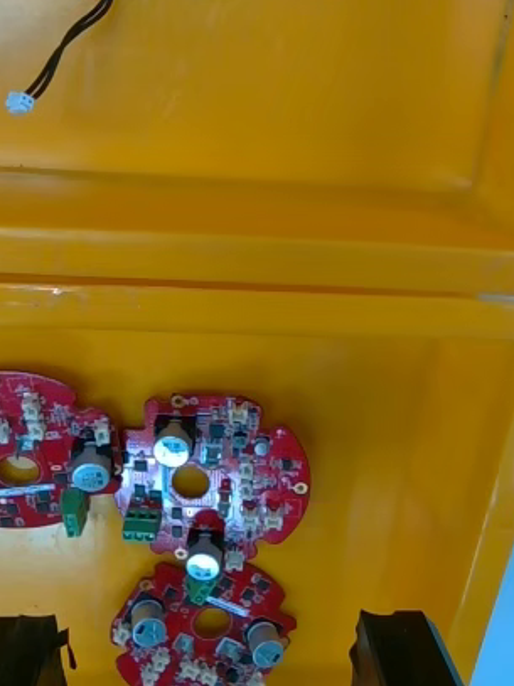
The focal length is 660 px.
> Which one's further back, point x=240, y=172 or point x=282, y=607? Format: JSON
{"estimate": "point x=282, y=607"}
> what depth is point x=479, y=160 at
[millimeters] Format: JSON
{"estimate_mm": 265}
> Guess how far point x=147, y=120 is from the lens. [millimeters] Format: JSON
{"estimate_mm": 242}
> From this vantage point, how far off is point x=337, y=553? [millimeters] Format: JSON
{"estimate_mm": 341}
